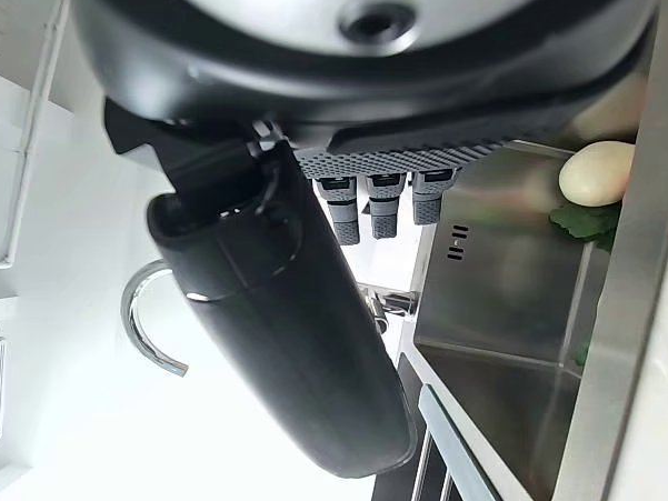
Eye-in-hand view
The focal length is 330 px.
(1) Please compute the straight-line distance between the spot at pixel 585,93 and the spot at pixel 301,159. Measure in centimeters.
Solution: 6.3 cm.
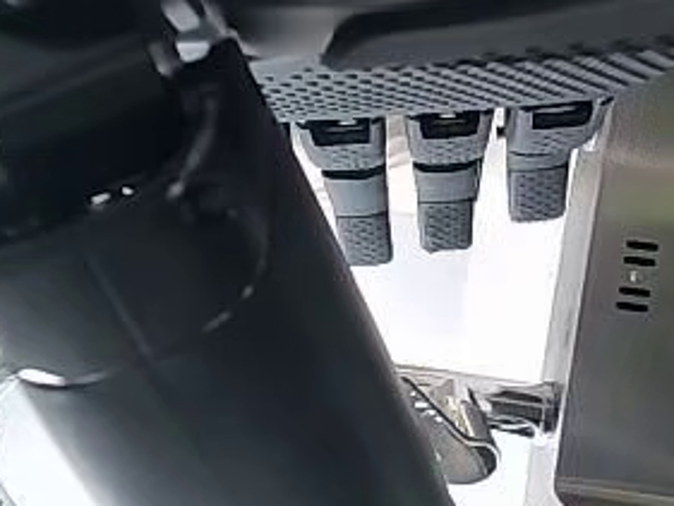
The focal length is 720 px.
(2) Please compute the straight-line distance between the spot at pixel 615,39 and the spot at pixel 269,161. Measure in centimeters.
Solution: 3.2 cm.
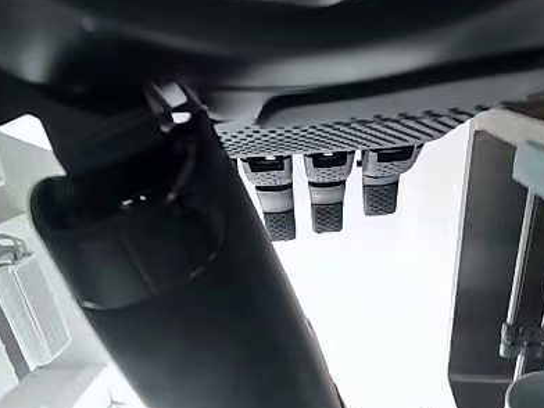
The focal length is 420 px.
(3) Please compute the straight-line distance between the spot at pixel 289,333 and the spot at pixel 200,253. Measure in centimeters.
Solution: 2.3 cm.
